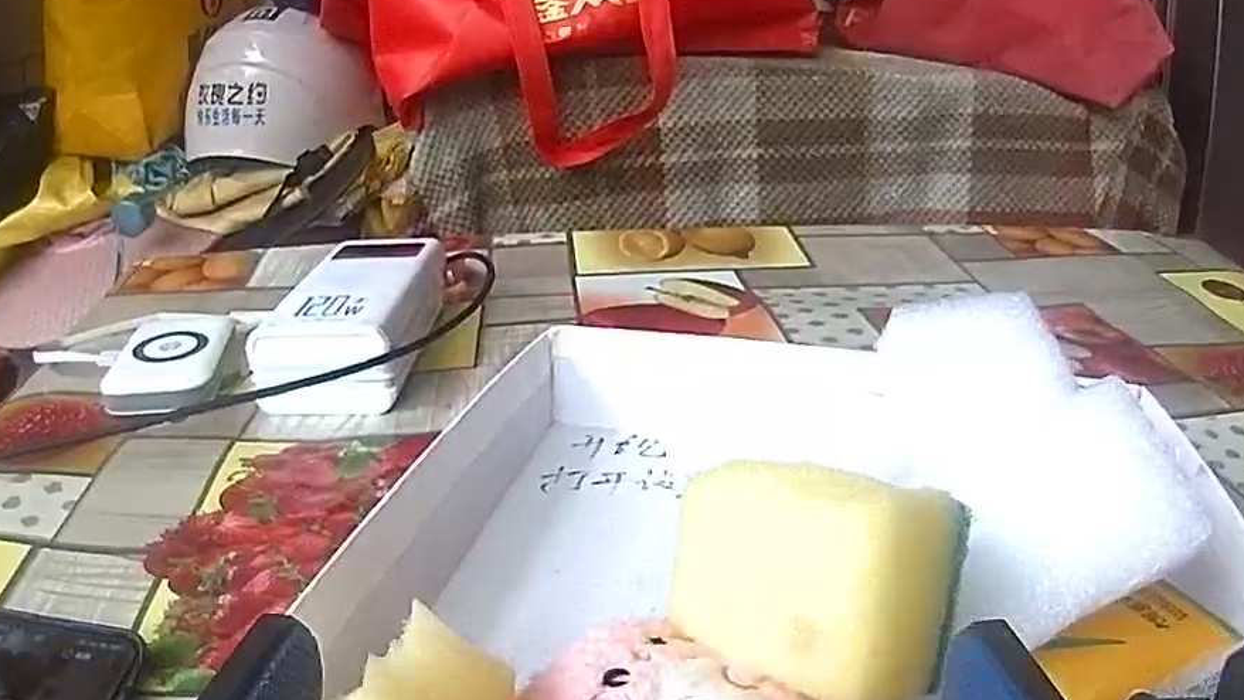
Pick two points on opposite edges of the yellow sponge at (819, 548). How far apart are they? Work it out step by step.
Real size ≈ 4.5 cm
Edge pixels: (790, 694), (835, 469)
Size in pixels = sqrt((835 - 790)^2 + (694 - 469)^2) = 229 px
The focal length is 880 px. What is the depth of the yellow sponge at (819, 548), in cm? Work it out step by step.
Depth = focal length * real size / size in pixels = 880 * 4.5 / 229 = 17.3 cm
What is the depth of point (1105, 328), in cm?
46.9
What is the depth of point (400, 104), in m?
0.671
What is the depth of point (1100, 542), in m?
0.176
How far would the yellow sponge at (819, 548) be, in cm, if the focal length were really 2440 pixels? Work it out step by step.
Depth = focal length * real size / size in pixels = 2440 * 4.5 / 229 = 47.9 cm
